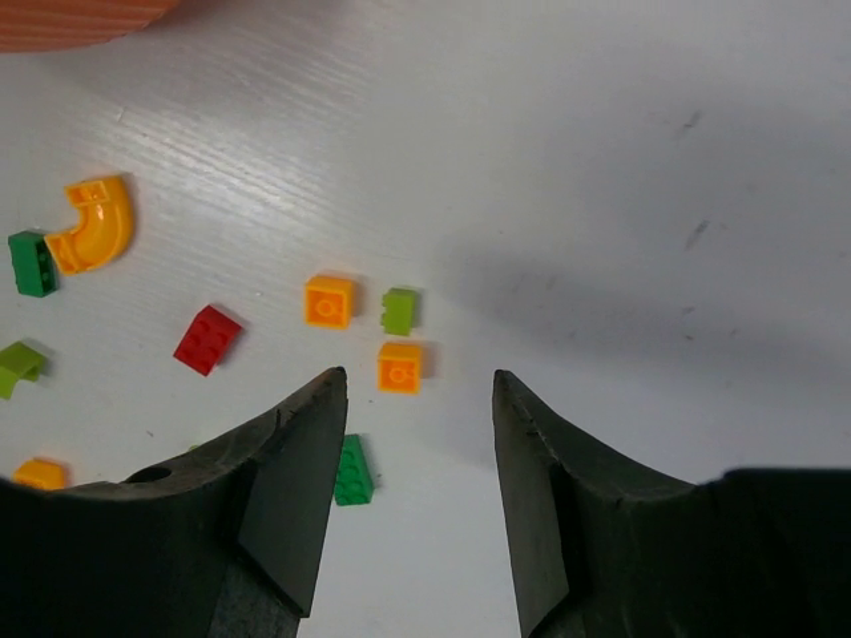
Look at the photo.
1. Teleop here, how wide is the orange square brick at column 400, row 359 so I can set the jaws?
(1) 1.6 centimeters
(2) 3.3 centimeters
1
2. Give me the longest visible dimension of the green brick at column 31, row 255.
(1) 1.4 centimeters
(2) 2.5 centimeters
2
3. Camera-to-orange square brick at column 400, row 359 range?
(1) 5.7 centimeters
(2) 3.0 centimeters
(3) 10.6 centimeters
(4) 19.8 centimeters
4
